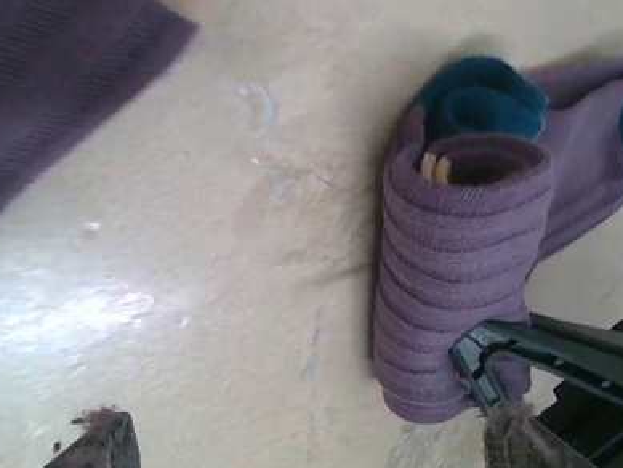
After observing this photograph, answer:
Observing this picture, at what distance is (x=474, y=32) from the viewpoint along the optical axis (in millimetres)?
198

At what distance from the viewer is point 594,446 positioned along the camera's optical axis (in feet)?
0.704

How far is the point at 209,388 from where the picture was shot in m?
0.170

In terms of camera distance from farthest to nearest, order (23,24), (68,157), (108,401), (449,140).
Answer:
(449,140), (108,401), (68,157), (23,24)

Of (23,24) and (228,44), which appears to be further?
(228,44)

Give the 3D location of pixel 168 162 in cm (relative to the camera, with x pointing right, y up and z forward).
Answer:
(-3.2, 1.6, 13.8)

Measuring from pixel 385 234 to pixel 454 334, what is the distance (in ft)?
0.128

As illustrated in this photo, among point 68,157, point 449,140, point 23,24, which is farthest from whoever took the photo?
point 449,140

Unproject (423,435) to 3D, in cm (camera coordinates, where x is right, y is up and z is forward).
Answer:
(4.8, -8.6, 26.9)

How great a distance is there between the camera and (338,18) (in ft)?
0.516

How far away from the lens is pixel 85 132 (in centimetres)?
10.9

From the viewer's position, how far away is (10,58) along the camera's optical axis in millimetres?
95

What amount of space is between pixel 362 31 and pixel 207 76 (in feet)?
0.162

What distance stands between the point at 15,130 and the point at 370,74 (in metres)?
0.100

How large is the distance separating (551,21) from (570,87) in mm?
29

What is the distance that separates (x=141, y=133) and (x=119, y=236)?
2.3 centimetres

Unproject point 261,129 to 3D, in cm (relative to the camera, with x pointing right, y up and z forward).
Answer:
(-1.2, 2.6, 15.2)

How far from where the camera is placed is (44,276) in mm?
127

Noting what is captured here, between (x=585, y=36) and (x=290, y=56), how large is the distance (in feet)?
0.505

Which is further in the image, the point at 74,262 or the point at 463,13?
the point at 463,13

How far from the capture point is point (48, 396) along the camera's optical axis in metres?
0.137

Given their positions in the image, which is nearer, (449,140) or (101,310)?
(101,310)

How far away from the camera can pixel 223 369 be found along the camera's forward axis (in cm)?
17.2
